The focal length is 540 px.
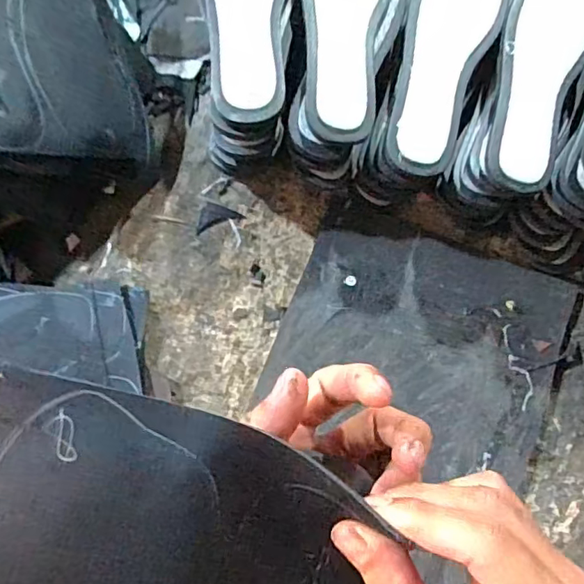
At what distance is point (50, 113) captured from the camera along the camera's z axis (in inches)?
20.93

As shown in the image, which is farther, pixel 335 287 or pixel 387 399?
pixel 335 287

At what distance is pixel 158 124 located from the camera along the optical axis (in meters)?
0.671

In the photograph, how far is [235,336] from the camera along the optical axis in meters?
0.577

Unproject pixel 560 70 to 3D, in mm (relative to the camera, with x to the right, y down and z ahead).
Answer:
(258, -211, 509)

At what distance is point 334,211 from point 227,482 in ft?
1.532

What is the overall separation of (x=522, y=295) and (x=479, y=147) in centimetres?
17.2

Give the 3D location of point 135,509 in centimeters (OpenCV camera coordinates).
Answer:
(-5.5, 7.7, 18.9)

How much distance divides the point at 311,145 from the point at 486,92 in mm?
191

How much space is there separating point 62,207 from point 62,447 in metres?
0.517

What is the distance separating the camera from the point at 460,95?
20.39 inches

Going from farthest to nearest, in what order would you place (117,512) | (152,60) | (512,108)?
(152,60), (512,108), (117,512)

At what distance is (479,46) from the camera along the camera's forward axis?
20.54 inches

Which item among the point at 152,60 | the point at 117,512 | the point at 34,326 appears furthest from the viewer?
the point at 152,60

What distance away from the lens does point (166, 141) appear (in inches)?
25.81

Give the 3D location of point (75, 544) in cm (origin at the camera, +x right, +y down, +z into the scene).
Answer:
(-7.6, 8.9, 19.0)

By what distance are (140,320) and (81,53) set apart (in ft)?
0.864

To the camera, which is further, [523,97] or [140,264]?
[140,264]

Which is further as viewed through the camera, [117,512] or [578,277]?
[578,277]

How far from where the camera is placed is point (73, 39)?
557 mm

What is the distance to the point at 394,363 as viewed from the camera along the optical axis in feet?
1.836

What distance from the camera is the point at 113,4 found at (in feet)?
2.248

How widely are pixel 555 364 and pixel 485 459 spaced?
130 millimetres
